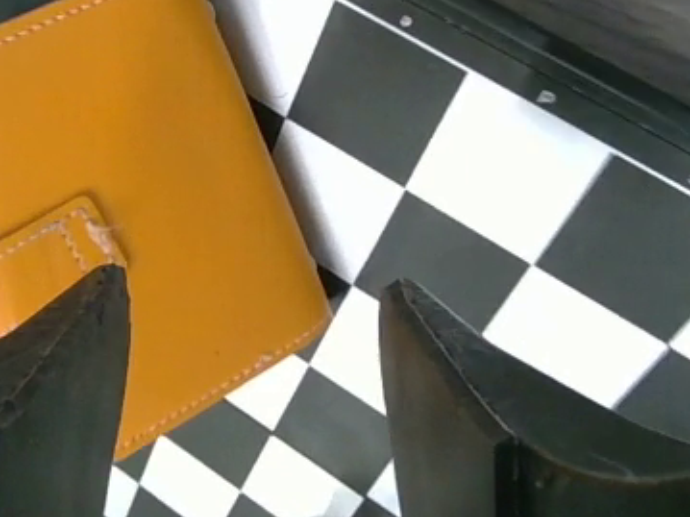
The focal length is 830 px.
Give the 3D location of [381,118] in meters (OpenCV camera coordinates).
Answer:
(0.008, -0.035, 0.203)

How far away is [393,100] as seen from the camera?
199mm

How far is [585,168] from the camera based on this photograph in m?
0.19

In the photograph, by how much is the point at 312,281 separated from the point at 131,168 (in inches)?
2.33

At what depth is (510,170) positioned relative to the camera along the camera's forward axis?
19.6 cm

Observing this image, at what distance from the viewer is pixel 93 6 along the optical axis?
0.594ft

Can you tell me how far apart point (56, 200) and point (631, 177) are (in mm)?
128

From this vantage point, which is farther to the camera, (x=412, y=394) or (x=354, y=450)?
(x=354, y=450)

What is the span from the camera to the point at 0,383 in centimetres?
8.8

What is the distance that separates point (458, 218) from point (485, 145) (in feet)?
0.07

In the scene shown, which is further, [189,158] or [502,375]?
[189,158]

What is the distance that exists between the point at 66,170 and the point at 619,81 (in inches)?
4.83

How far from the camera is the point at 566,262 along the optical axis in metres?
0.20

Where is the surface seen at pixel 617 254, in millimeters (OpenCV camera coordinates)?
(62, -1, 197)

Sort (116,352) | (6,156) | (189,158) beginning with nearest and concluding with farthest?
(116,352)
(6,156)
(189,158)

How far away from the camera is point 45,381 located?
0.294 feet

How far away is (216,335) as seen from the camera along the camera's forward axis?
21.1 centimetres

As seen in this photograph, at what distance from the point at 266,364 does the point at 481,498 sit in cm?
14.6

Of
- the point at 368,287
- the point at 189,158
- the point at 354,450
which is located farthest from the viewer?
the point at 354,450

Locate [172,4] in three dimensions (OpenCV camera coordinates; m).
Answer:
(-0.041, -0.060, 0.190)

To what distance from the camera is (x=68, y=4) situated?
0.586 ft

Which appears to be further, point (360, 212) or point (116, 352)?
point (360, 212)

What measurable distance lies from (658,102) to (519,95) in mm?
28
